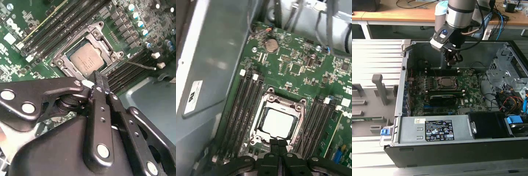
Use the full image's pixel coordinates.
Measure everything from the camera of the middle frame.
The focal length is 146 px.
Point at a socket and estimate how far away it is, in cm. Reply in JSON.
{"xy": [279, 123], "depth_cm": 23.6}
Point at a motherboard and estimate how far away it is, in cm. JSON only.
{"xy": [300, 69], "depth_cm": 23.6}
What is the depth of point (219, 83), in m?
0.19
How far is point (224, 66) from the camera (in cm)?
18.3
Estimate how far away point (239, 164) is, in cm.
10.1
